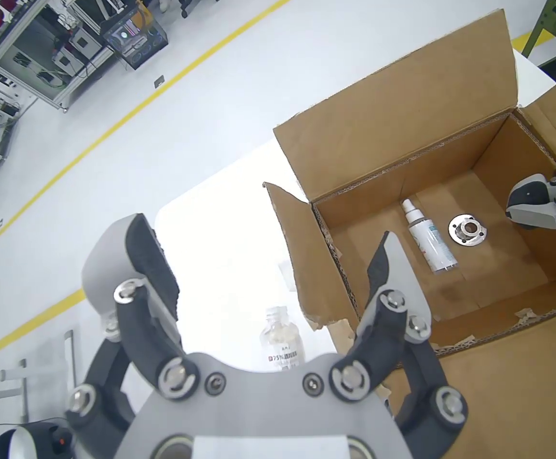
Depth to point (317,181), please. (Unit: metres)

About 0.336 metres from the camera.

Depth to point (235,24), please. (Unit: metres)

About 1.855 metres from the camera.

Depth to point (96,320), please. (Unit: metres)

About 1.463 metres from the camera.

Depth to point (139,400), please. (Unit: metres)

About 1.175 metres from the camera.

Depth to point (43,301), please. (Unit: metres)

About 1.710 metres from the camera.

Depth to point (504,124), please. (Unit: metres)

About 0.306 metres from the camera.

